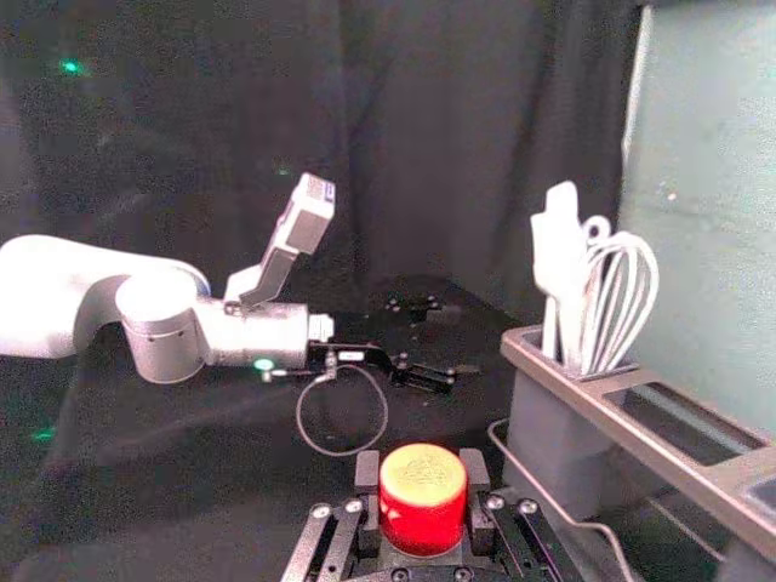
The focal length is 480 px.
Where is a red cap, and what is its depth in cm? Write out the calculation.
Location: (421, 475)
Endpoints: (423, 444), (423, 555)
Size in the image = 555 - 444 = 111 px
Actual size ≈ 2.9 cm
Depth = focal length × actual size / size in the image = 480 × 2.9 / 111 = 12.5 cm
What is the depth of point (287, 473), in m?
0.418
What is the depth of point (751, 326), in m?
0.715
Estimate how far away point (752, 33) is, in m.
0.659
